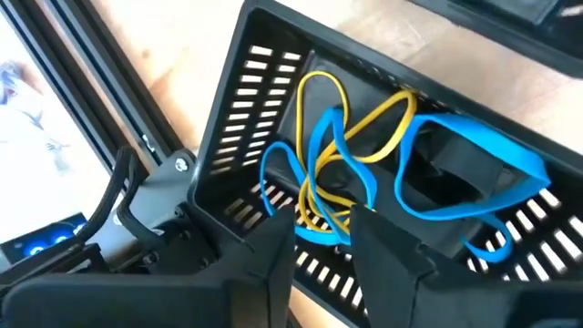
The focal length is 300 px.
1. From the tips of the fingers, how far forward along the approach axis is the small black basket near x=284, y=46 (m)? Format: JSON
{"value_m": 0.057}
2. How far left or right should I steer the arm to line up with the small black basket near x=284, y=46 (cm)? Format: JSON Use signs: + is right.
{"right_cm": -1.5}
